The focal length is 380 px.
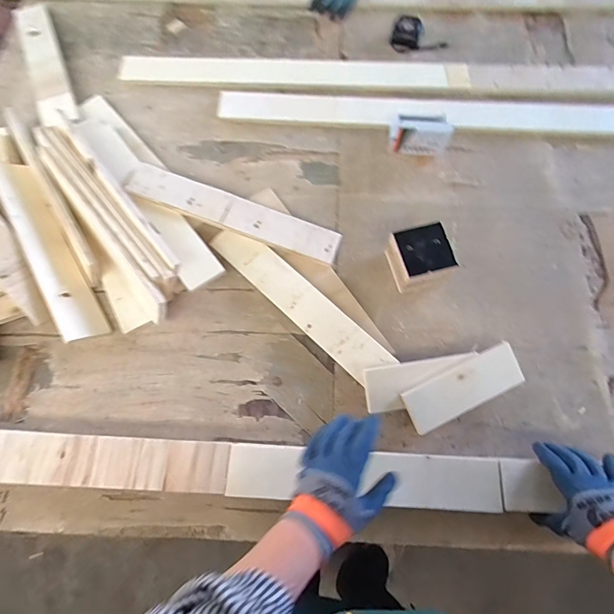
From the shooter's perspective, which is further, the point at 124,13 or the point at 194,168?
the point at 124,13

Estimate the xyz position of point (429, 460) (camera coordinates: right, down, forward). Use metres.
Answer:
(0.182, 0.228, 0.559)

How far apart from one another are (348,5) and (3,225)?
94.6 centimetres

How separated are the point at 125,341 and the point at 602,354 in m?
0.834

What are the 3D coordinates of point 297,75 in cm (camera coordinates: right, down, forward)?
(-2.2, -55.6, 90.5)

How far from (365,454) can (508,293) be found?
437 mm

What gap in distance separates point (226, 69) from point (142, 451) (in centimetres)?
84.8

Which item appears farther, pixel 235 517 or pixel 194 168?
pixel 194 168

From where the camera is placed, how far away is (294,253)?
69.9cm

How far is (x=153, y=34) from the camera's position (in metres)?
0.934

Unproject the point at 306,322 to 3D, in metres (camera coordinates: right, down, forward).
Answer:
(-0.001, 0.027, 0.662)

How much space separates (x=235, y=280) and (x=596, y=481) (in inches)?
24.86

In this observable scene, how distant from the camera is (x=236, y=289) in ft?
2.311

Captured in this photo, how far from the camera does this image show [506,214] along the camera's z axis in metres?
0.743

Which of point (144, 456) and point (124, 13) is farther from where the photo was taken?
point (124, 13)

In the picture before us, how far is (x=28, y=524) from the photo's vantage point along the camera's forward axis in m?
0.579

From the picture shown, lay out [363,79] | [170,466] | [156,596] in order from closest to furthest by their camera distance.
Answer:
[170,466] → [363,79] → [156,596]

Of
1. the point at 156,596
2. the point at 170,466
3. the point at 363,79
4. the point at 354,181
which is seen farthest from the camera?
the point at 156,596

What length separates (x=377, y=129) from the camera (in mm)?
819

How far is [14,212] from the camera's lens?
685 mm

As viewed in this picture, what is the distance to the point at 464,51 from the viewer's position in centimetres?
95.6

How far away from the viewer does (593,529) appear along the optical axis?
48.1cm

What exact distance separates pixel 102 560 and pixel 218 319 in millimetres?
980
